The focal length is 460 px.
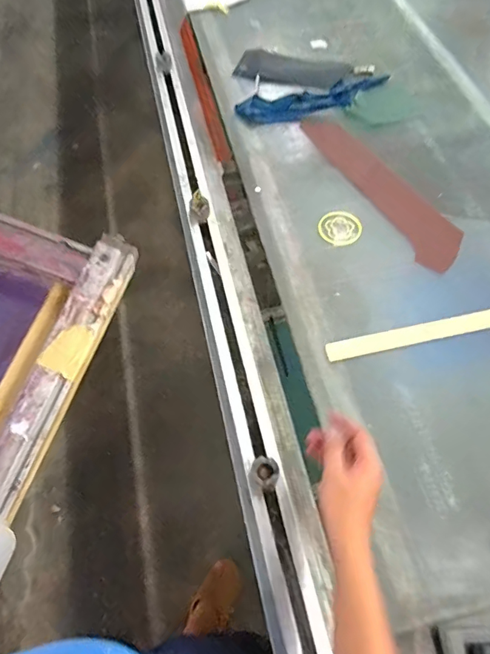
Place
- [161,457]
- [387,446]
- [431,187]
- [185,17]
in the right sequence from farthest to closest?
[161,457]
[185,17]
[431,187]
[387,446]

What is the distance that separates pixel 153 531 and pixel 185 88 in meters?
1.167

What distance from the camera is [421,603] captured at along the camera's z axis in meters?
0.570

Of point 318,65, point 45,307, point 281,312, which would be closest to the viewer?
point 45,307

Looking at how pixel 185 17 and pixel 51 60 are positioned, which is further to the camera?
pixel 51 60

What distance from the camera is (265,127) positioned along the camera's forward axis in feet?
3.309

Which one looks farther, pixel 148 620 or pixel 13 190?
pixel 13 190

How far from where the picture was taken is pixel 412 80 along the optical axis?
3.485 ft

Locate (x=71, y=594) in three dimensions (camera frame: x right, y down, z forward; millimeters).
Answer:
(-471, 727, 1259)

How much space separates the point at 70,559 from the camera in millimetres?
1314

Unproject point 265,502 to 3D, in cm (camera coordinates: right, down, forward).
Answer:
(2.8, 23.4, 61.6)

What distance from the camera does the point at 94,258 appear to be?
1.515 feet

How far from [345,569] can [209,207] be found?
639 millimetres

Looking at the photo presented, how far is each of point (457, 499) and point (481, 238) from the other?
0.468m

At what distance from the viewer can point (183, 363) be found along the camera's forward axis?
5.119ft

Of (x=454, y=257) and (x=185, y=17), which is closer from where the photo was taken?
(x=454, y=257)

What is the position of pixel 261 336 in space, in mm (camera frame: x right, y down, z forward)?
(28, 16, 770)

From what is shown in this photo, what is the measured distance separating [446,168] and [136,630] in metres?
1.312

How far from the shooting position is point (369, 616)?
41.4 cm

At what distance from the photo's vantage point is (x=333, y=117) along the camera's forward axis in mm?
1016

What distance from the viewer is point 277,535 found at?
0.600 m

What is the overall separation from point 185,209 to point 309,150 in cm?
31.5

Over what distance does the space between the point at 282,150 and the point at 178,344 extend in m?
0.812
